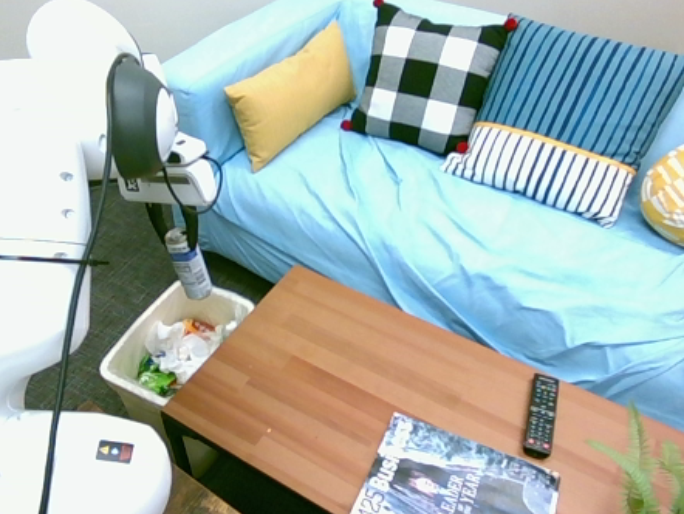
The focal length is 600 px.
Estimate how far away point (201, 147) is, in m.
1.038
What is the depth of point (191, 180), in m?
1.038
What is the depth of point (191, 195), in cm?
105.8
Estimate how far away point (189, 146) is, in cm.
102.9
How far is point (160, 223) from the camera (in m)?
1.143
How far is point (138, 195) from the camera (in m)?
1.119
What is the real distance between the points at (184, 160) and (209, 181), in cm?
6.3
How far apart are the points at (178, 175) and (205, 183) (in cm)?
5.1
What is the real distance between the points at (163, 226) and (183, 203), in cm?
8.8
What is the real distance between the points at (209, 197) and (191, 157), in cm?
7.7
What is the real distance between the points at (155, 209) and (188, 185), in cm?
11.2
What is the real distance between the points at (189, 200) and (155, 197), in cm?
7.7
